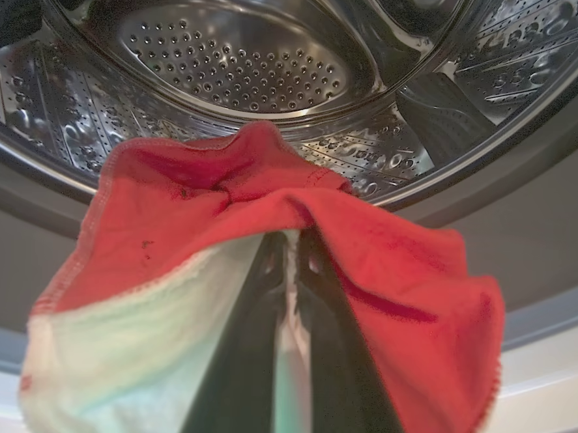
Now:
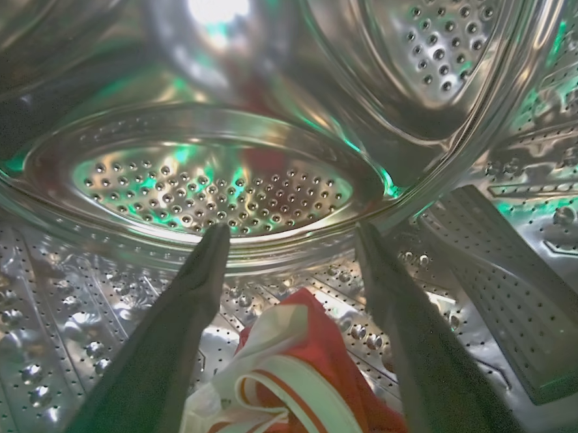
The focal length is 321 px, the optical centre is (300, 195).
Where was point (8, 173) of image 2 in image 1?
[71, 20]
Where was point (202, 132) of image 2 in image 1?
[231, 11]
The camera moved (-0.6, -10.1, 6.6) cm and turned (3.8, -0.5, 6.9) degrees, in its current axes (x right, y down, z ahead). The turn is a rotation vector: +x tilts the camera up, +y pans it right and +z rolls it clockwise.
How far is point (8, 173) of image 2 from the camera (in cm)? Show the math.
In image 1: (71, 20)
Lens distortion: too large to triangulate
Estimated depth ~ 23.6 cm
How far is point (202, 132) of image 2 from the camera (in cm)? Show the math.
In image 1: (231, 11)
Lens distortion: small
Without the rotation = (231, 11) rotated by (-3.8, 0.5, -6.9) degrees = (217, 48)
Disparity in y = 48 - 132 = -84 px
Pixels from centre = 48 - 195 = -147 px
Depth = (focal length * move down - pixels from centre * move ahead) / disparity = (321 * (-10.1) - (-147) * 6.6) / (-84) = (-3242.1 - (-970.2)) / (-84) = -2271.9 / (-84) = 27.0 cm
